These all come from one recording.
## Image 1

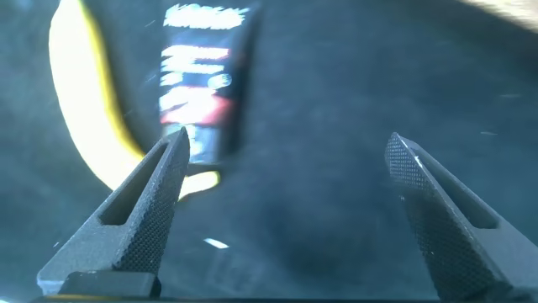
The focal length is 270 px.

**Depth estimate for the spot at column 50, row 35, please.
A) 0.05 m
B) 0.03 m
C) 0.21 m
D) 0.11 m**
C

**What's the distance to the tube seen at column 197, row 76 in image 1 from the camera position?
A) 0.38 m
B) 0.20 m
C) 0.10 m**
B

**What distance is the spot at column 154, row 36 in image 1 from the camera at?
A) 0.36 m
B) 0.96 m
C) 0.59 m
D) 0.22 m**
D

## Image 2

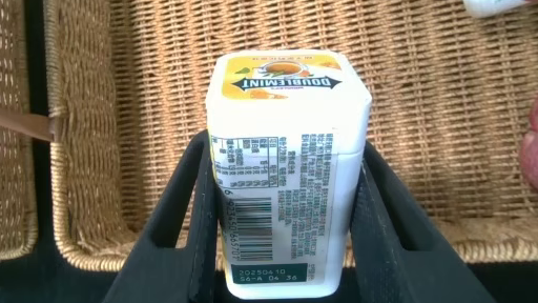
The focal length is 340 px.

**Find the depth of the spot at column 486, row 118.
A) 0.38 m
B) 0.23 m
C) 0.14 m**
B

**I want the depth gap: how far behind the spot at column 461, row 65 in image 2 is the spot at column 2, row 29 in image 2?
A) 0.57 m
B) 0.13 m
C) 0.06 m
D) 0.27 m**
C

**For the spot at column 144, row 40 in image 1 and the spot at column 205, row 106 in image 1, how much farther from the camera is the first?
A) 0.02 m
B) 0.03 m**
B

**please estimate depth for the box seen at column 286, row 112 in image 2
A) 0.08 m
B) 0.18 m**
A

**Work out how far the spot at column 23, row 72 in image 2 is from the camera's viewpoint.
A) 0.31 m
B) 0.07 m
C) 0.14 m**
A

